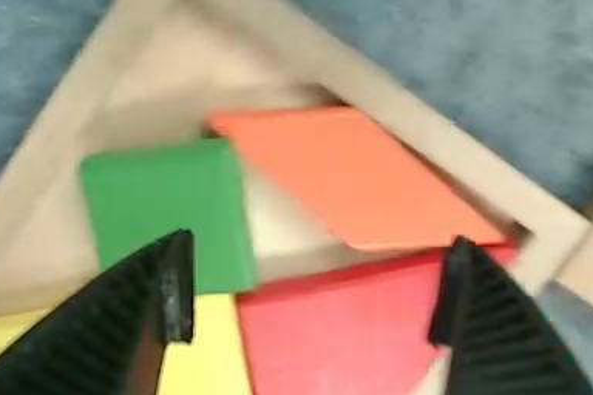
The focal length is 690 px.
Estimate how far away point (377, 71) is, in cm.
15.7
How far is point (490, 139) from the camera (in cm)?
16.9
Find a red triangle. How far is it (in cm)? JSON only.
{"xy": [337, 340], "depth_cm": 16.8}
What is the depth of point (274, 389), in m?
0.170
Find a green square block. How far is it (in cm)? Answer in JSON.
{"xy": [144, 193], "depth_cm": 15.9}
